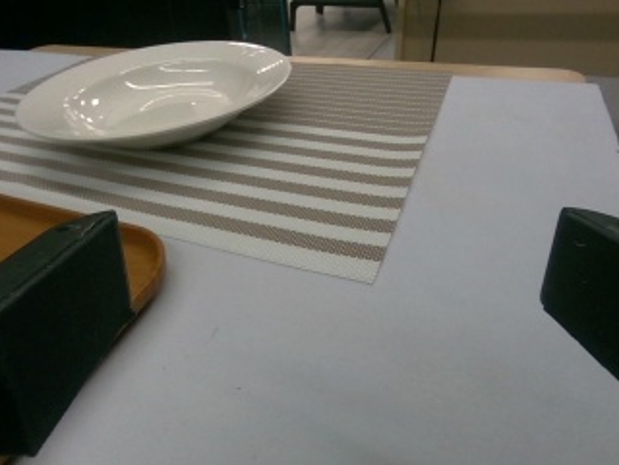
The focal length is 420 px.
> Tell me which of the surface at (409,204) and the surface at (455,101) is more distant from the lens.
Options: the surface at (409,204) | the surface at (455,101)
the surface at (455,101)
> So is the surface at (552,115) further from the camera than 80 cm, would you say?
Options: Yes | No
No
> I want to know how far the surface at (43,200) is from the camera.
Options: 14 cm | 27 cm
27 cm
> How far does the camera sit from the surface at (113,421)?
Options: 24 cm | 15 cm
15 cm
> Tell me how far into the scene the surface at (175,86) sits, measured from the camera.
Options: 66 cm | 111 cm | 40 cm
40 cm
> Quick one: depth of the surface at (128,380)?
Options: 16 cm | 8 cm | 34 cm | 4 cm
16 cm
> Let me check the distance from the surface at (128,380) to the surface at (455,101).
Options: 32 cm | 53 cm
32 cm
